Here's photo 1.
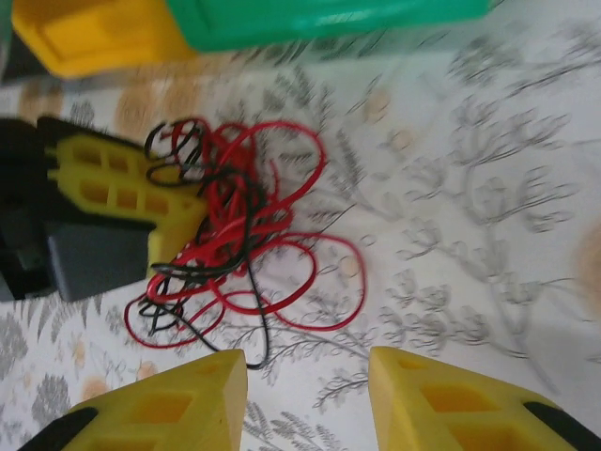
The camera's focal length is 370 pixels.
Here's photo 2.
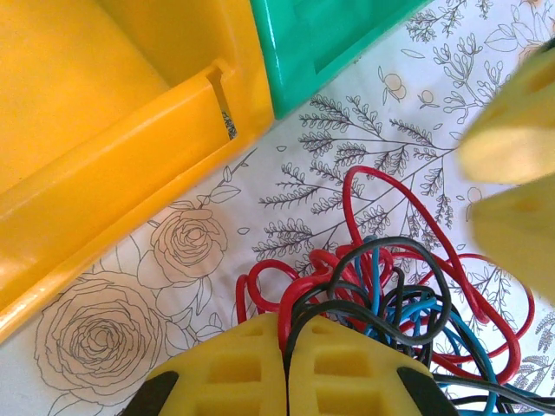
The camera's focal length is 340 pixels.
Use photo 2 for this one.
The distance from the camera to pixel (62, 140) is 0.113 metres.
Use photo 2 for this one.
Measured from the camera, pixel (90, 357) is 0.109 metres away.
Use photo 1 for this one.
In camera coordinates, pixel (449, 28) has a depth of 0.137 metres.
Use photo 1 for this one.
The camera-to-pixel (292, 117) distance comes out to 0.171 metres.
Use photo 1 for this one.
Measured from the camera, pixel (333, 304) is 0.156 metres away.
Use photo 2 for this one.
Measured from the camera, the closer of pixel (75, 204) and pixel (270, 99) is pixel (75, 204).
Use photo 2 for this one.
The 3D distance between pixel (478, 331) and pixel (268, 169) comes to 0.124 metres.
